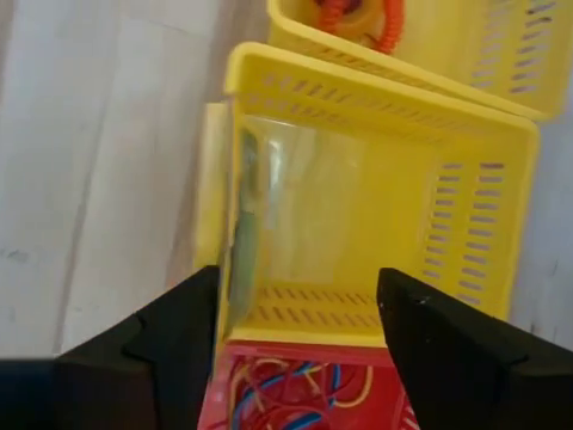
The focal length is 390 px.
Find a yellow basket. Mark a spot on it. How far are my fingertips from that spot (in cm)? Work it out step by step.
Where the fingertips would meet: pixel (301, 282), depth ~ 10.9 cm
Yellow basket: pixel (443, 167), depth ~ 22.8 cm
Ahead = object depth - fingertip depth = 22.8 - 10.9 = 11.9 cm
Right of the fingertips ~ 9.6 cm
Down from the fingertips ~ -4.7 cm
Distance = sqrt(ahead**2 + right**2 + down**2) = sqrt(11.9**2 + 9.6**2 + (-4.7)**2) = 16.0 cm
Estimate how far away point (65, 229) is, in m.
0.183
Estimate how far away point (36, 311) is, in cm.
18.3
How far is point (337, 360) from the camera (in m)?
0.169
